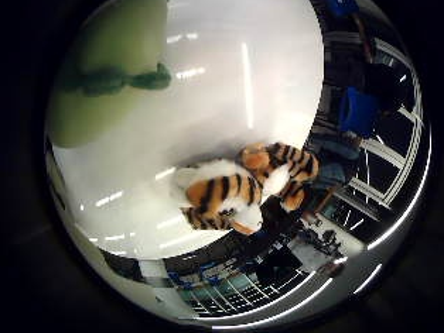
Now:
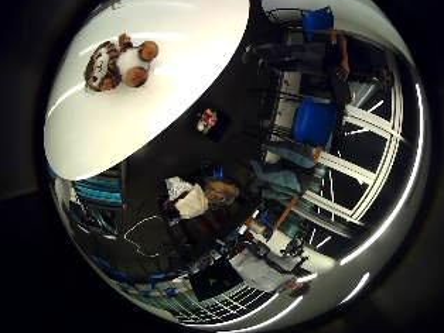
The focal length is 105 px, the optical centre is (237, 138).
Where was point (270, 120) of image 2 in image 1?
hidden
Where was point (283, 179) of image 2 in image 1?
[331, 172]
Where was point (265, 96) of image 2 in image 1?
hidden
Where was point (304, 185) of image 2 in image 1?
[349, 175]
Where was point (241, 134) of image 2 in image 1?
hidden
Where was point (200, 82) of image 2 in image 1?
[303, 137]
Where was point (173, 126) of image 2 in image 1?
hidden
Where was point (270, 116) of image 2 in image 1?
hidden
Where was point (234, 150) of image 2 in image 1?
hidden
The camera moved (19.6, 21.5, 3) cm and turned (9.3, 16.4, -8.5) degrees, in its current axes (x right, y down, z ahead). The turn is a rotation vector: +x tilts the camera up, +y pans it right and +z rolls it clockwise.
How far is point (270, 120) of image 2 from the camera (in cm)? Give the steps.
Same point in image 1: hidden, so can't triangulate
Depth ≈ 214.2 cm
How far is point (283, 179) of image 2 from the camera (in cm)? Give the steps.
Same point in image 1: (331, 172)
Lens distortion: too large to triangulate
Depth ≈ 95.1 cm
